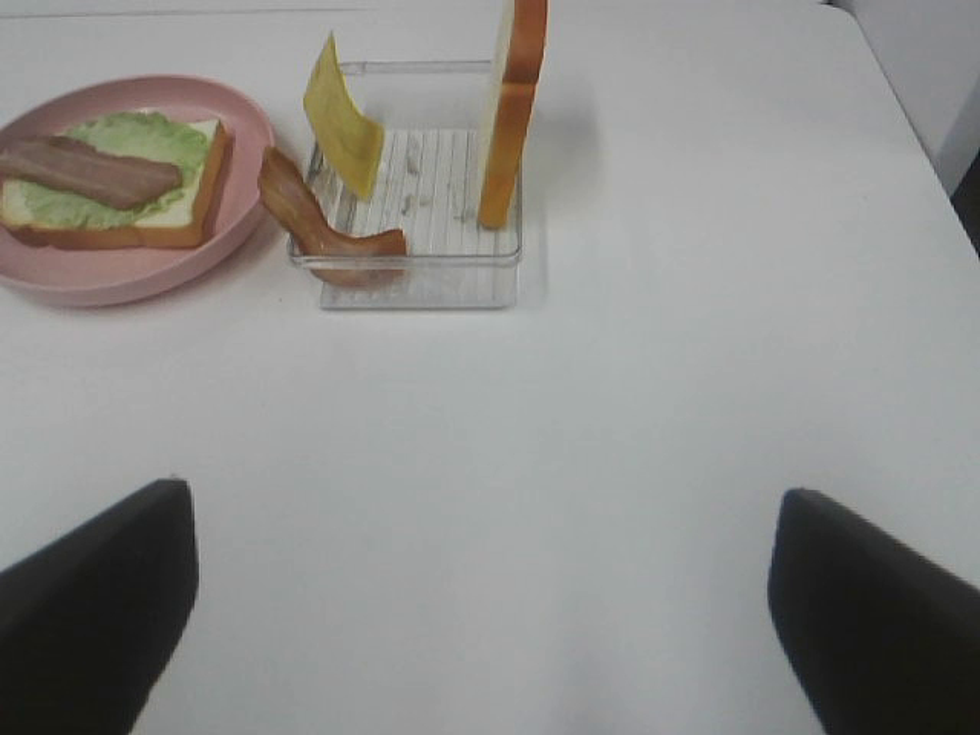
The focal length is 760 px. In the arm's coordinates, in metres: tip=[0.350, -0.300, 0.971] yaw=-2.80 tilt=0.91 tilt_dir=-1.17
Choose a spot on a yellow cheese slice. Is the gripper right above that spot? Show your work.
Yellow cheese slice: pixel (348, 137)
Where the gripper would land: (522, 707)
Offset right in the picture: about -0.105 m
Offset up in the picture: about 0.348 m
Picture right, in the arm's axes = (cos(yaw), sin(yaw)) = (cos(-2.80), sin(-2.80)) = (-0.942, -0.335)
Picture up, in the arm's axes = (-sin(yaw), cos(yaw)) = (0.335, -0.942)
Move = offset right * picture right + offset up * picture up = -0.105 * (-0.942, -0.335) + 0.348 * (0.335, -0.942) = (0.215, -0.293) m
New position = tip + move = (0.350, -0.300) + (0.215, -0.293) = (0.565, -0.593) m
Distance to move = sqrt(0.215^2 + (-0.293)^2) = 0.363 m
Lined up (within 0.02 m)? 0.363 >= 0.02, so no
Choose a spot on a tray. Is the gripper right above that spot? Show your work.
Tray: pixel (461, 264)
Where the gripper would land: (522, 707)
Offset right in the picture: about -0.026 m
Offset up in the picture: about 0.219 m
Picture right, in the arm's axes = (cos(yaw), sin(yaw)) = (cos(-2.80), sin(-2.80)) = (-0.942, -0.335)
Picture up, in the arm's axes = (-sin(yaw), cos(yaw)) = (0.335, -0.942)
Move = offset right * picture right + offset up * picture up = -0.026 * (-0.942, -0.335) + 0.219 * (0.335, -0.942) = (0.098, -0.198) m
New position = tip + move = (0.350, -0.300) + (0.098, -0.198) = (0.448, -0.498) m
Distance to move = sqrt(0.098^2 + (-0.198)^2) = 0.221 m
Lined up (within 0.02 m)? 0.221 >= 0.02, so no
